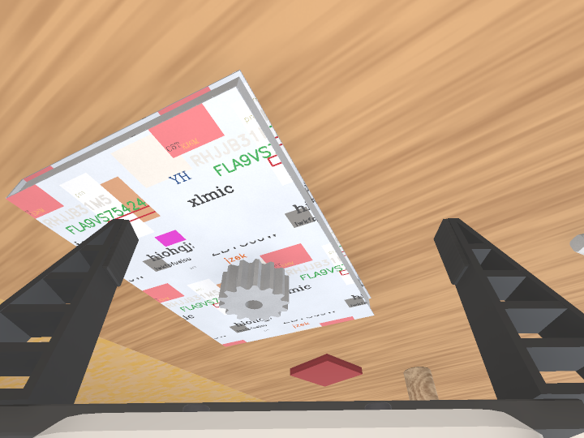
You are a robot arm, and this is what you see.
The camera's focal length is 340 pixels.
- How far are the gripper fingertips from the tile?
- 29.3 cm.
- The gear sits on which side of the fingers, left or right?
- Left.
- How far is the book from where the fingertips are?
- 7.1 cm.
